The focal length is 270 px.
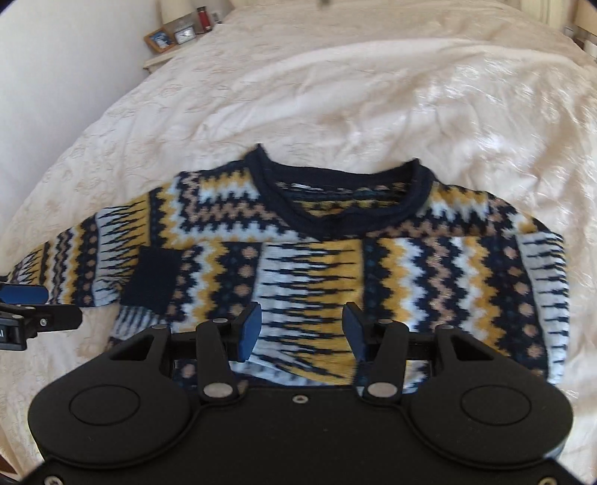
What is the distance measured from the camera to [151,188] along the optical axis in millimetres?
305

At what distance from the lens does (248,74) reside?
0.449 meters

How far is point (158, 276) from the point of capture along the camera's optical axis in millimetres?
242

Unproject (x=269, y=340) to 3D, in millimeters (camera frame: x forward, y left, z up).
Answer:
(194, 23, -70)

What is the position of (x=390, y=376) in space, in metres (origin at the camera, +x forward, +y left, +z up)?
(0.061, -0.022, -0.032)

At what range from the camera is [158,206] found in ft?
0.927

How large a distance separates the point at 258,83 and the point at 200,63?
0.322 meters

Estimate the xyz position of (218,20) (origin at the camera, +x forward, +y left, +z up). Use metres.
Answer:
(1.177, 0.480, 1.306)

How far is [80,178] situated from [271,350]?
47.7 centimetres

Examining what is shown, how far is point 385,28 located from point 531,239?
0.721 metres

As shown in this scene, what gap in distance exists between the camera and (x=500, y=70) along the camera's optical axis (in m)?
0.366

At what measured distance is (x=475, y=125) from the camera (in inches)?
10.40

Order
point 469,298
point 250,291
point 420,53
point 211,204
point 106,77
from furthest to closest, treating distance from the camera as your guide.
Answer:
point 106,77
point 420,53
point 211,204
point 250,291
point 469,298

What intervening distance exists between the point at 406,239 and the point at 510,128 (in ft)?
0.833

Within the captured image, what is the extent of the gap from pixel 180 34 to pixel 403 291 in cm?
168.8

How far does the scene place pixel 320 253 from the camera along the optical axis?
22.2 centimetres

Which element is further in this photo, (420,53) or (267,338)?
(420,53)

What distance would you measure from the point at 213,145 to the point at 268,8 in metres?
0.943

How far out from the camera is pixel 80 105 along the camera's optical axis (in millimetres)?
892

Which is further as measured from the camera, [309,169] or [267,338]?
[309,169]

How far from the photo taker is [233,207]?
26.3 cm

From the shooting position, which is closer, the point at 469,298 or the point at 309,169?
the point at 469,298

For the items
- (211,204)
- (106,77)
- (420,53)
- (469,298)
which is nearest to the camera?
(469,298)
